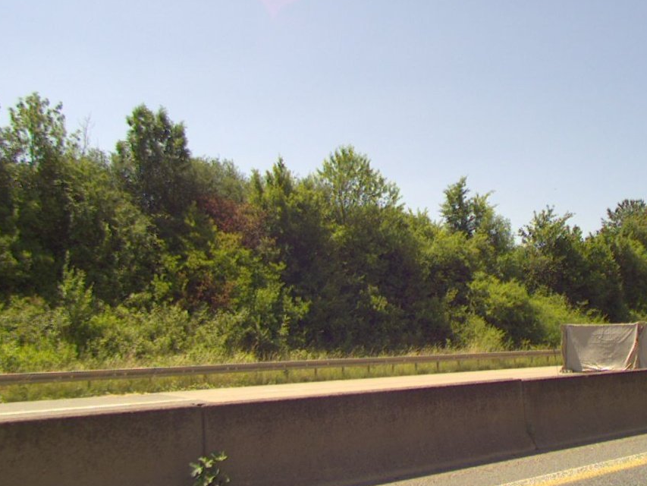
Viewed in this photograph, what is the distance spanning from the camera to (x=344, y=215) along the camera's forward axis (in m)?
41.6

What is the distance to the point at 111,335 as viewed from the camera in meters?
28.0

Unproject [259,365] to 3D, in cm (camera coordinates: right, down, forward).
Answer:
(-227, 425, 2706)

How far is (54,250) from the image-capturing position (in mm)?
33210

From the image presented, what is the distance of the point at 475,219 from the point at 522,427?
40.4 meters

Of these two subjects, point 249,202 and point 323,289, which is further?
point 249,202

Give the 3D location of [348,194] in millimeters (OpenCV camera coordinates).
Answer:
(1476, -2632, 43011)

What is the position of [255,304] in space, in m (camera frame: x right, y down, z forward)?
(-2.93, 2.61, 32.92)

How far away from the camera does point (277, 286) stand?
34312 mm

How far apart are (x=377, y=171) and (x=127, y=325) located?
1761 cm

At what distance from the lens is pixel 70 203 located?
3393 centimetres

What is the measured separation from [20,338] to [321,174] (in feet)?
64.5

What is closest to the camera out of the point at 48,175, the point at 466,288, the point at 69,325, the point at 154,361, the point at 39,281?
the point at 154,361

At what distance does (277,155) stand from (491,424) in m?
31.4

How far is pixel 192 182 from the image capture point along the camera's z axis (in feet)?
124

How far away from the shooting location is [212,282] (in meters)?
33.1

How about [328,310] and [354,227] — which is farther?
[354,227]

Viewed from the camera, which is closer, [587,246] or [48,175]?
[48,175]

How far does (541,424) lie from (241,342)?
952 inches

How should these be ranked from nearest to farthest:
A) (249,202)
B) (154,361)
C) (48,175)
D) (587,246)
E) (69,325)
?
(154,361)
(69,325)
(48,175)
(249,202)
(587,246)

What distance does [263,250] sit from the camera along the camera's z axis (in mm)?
35650

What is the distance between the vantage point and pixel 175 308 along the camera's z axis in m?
30.5

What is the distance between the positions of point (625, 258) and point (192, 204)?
35523 millimetres
